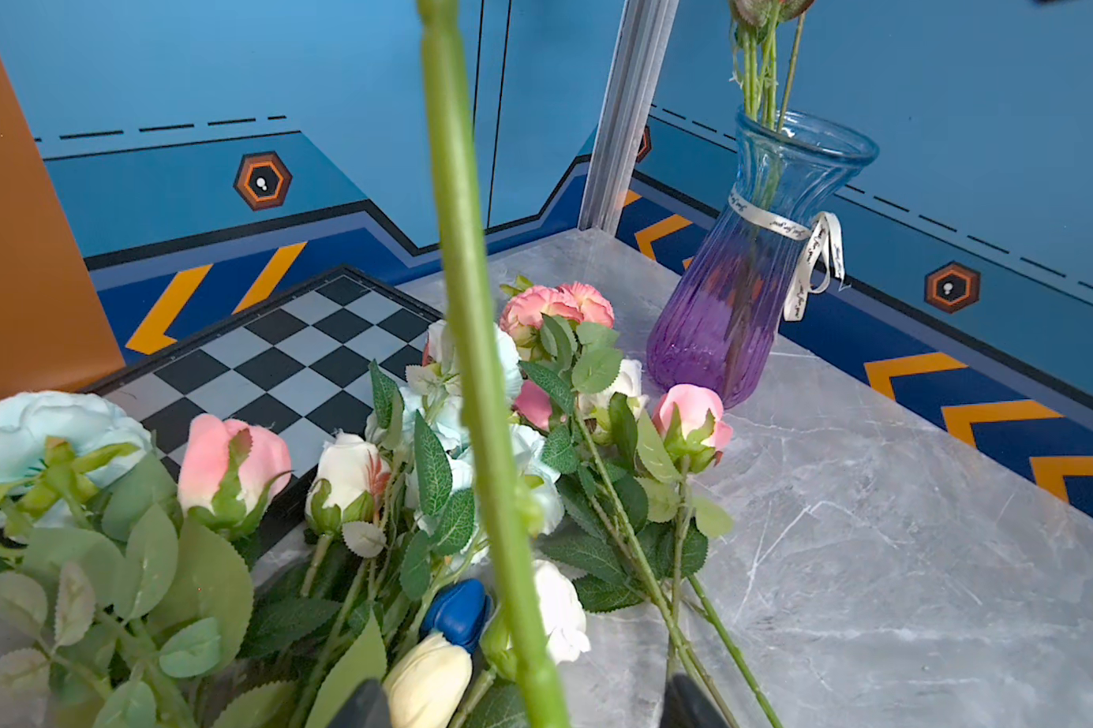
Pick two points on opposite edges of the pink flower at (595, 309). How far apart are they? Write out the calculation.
Physical span: about 5.2 cm
Endpoints: (570, 283), (611, 327)
Apparent span = sqrt((611 - 570)^2 + (327 - 283)^2) = 60 px
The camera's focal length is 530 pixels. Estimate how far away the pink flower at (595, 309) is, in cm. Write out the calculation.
Distance = focal length * physical span / apparent span = 530 * 5.2 / 60 = 45.9 cm
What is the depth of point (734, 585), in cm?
36.4
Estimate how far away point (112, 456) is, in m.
0.27
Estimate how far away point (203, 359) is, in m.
0.38
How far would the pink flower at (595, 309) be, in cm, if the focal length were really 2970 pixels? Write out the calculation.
Distance = focal length * physical span / apparent span = 2970 * 5.2 / 60 = 257.4 cm
